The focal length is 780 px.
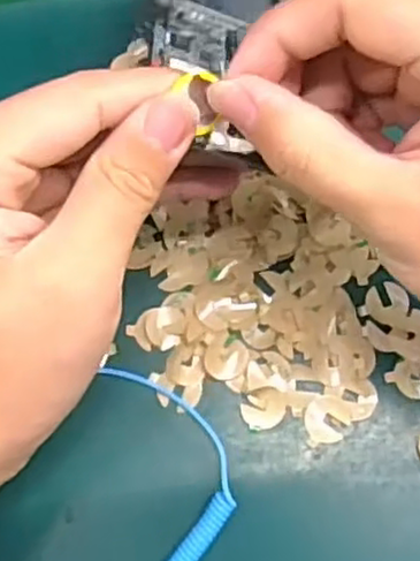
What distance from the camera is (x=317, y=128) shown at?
0.707 ft

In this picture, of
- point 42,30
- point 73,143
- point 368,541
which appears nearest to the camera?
point 73,143

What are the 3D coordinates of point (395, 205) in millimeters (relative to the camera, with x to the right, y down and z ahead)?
(51, -21, 212)

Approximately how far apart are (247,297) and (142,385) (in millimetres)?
54

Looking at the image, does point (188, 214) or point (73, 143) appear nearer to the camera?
point (73, 143)

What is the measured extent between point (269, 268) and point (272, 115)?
113 millimetres

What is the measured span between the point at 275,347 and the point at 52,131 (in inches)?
5.48

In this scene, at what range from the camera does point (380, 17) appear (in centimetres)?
20.0

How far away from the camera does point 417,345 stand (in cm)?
31.4

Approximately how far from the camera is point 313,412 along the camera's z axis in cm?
30.8

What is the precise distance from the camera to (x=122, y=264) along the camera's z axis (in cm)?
22.3

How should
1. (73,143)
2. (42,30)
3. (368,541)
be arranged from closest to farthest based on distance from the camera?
(73,143), (368,541), (42,30)

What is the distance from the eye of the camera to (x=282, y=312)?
31.8 centimetres

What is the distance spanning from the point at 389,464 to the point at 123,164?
0.161m

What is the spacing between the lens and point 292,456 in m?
0.306

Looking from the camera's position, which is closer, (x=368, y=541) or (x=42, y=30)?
(x=368, y=541)

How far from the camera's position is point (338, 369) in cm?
31.3

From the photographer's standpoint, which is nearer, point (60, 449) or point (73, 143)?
point (73, 143)

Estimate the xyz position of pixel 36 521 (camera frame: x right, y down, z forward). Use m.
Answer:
(-0.065, 0.089, 0.305)

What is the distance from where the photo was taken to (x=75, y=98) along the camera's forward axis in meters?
0.217

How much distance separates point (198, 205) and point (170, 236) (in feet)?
0.057

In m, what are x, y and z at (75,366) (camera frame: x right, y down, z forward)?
(-0.037, 0.024, 0.222)

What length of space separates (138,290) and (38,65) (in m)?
0.122
